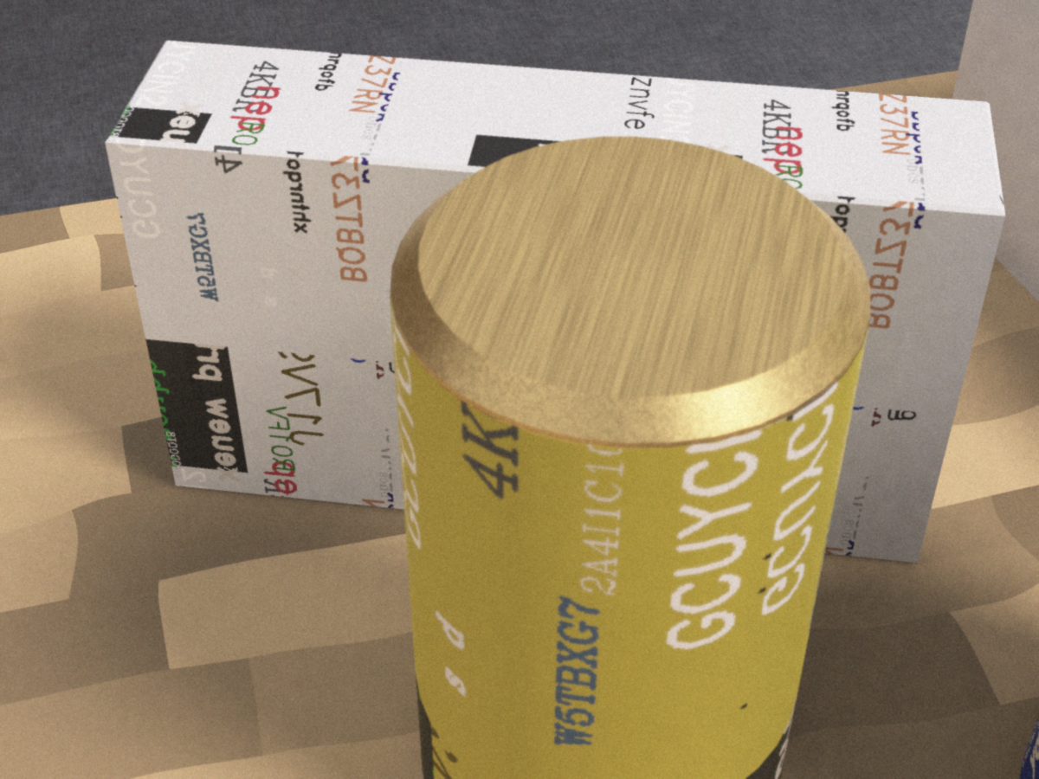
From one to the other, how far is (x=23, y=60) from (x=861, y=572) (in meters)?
1.85

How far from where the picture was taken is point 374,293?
0.31 m

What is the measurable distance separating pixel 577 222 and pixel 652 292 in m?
0.02

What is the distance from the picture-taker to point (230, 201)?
298mm

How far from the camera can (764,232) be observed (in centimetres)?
22.1

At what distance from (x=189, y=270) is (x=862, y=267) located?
0.471 ft

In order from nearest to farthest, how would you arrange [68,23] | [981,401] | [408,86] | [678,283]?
[678,283] < [408,86] < [981,401] < [68,23]

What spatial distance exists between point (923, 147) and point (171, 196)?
13.9 cm

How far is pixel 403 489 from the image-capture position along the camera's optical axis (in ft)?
0.79

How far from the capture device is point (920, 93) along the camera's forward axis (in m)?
0.48

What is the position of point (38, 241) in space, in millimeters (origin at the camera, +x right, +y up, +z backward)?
(-127, 39, -421)

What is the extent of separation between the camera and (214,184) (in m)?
0.30

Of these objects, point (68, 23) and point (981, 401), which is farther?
point (68, 23)

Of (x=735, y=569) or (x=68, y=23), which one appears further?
(x=68, y=23)

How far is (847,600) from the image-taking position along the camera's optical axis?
330mm

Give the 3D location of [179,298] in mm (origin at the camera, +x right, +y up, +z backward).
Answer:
(-67, 18, -316)

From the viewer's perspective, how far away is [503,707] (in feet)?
0.79

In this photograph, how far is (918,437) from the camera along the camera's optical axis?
0.31 metres

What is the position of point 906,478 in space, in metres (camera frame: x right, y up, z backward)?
(0.078, -0.018, -0.321)

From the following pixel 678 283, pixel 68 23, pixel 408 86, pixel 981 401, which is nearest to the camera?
pixel 678 283

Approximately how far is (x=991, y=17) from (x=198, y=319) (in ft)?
0.69

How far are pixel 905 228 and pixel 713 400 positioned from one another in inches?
3.91
